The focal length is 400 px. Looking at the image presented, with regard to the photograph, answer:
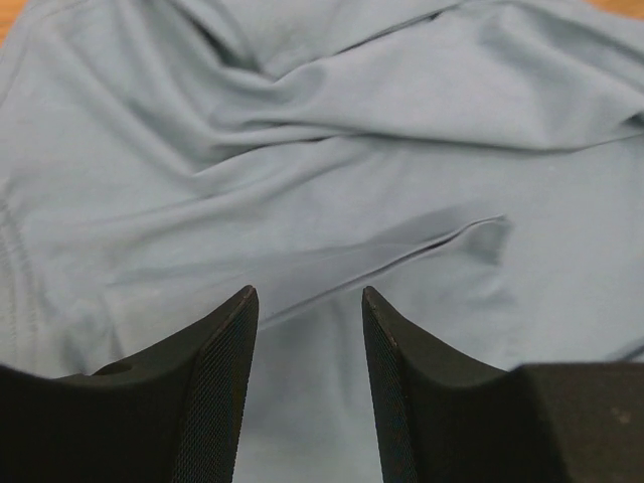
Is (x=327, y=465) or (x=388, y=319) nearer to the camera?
(x=388, y=319)

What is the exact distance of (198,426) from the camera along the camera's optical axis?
0.082m

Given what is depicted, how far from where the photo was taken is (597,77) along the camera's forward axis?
20.6 cm

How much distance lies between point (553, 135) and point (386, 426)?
19.9 cm

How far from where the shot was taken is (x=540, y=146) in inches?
8.57

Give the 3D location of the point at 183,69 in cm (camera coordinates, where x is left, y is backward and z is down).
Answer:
(7.0, -19.4, -8.7)

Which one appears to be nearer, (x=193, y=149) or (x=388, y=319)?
(x=388, y=319)

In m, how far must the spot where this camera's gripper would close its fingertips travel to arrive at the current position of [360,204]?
0.069

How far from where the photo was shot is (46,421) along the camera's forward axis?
0.043 meters

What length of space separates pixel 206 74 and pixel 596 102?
203 mm

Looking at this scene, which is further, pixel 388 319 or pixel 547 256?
pixel 547 256

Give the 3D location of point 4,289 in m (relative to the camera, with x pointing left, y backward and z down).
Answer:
(0.145, -0.176, 0.019)

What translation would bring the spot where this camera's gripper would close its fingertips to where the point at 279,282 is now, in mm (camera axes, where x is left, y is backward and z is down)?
(16, -42, -1)

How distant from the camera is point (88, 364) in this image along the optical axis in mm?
177

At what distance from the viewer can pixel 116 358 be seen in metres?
0.179

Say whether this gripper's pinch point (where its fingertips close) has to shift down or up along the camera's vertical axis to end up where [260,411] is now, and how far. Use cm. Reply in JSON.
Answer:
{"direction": "down", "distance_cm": 5.8}

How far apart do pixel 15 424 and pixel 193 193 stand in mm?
160

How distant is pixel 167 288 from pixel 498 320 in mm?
167

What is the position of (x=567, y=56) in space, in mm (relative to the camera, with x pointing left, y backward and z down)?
(-135, -216, -105)

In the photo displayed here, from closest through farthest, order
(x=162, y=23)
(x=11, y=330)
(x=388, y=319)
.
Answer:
(x=388, y=319), (x=11, y=330), (x=162, y=23)

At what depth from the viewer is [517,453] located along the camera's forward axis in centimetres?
3.7

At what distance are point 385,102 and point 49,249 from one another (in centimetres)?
17.8

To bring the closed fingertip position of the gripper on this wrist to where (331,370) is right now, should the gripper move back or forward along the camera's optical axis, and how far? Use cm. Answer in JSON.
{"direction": "forward", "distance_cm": 4.1}

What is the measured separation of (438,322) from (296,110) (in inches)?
5.04

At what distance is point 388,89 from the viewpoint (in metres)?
0.208

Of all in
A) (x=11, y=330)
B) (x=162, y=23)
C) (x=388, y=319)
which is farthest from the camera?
(x=162, y=23)

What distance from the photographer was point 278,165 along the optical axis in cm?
19.6
